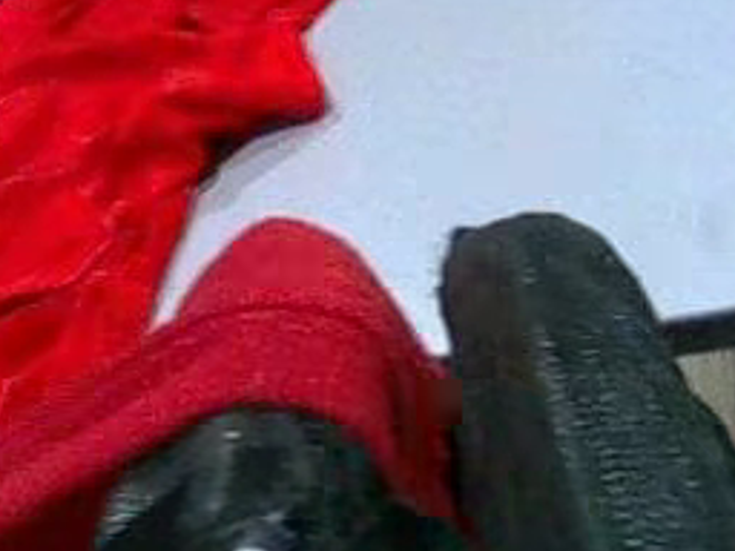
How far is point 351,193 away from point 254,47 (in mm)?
158

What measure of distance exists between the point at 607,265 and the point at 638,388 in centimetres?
1.7

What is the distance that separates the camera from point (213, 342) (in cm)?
7.6

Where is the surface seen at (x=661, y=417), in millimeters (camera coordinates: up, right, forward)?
(-8, 17, 69)

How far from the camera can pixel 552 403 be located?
0.070 m

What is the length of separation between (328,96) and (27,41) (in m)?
0.211

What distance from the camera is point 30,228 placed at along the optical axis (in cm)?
53.6

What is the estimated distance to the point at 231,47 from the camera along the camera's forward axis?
2.067ft

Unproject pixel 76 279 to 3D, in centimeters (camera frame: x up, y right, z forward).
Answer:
(-0.1, -12.9, 50.7)

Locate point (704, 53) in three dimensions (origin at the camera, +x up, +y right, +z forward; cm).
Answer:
(9.6, 14.4, 49.3)

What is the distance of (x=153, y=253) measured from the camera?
520 millimetres

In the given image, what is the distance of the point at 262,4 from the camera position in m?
0.704

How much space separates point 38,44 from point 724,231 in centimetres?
43.6

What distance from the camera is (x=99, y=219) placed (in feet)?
1.766

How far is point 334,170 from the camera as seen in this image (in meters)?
0.537

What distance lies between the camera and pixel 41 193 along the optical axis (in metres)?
0.552
